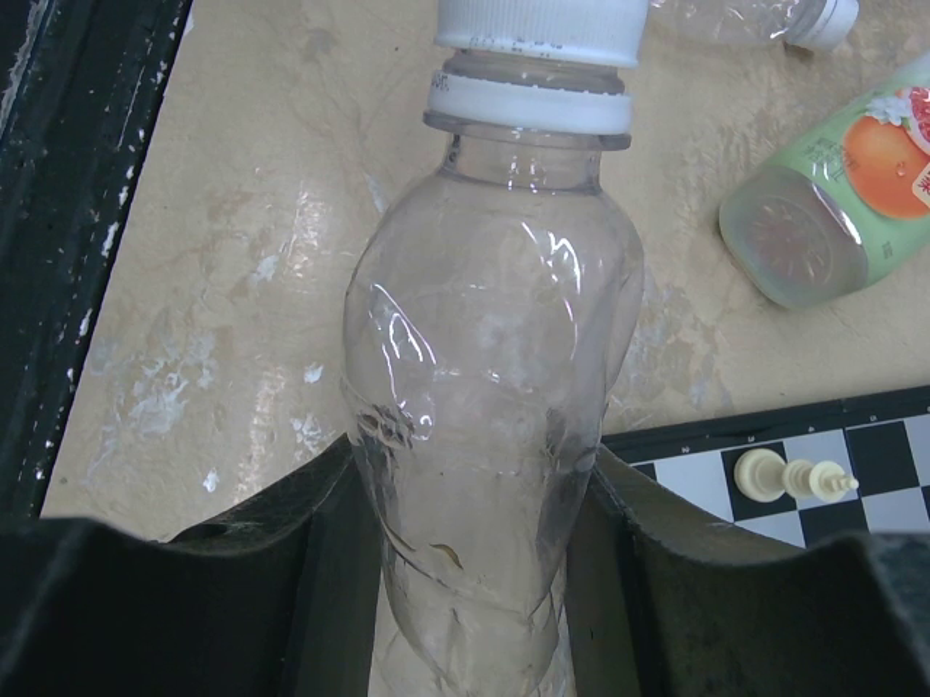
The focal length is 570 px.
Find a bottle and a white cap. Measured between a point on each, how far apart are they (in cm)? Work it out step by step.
Bottle: pixel (831, 214), depth ≈ 25.1 cm
White cap: pixel (599, 32), depth ≈ 7.4 cm
Difference in the image plane ≈ 14.3 cm
Depth difference = 25.1 − 7.4 = 17.7 cm
Distance = √(difference in the image plane² + depth difference²) = √(14.3² + 17.7²) = 22.8 cm
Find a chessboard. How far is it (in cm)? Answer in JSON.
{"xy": [876, 436], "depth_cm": 29.7}
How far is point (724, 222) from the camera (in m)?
0.31
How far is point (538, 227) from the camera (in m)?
0.08
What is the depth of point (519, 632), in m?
0.09
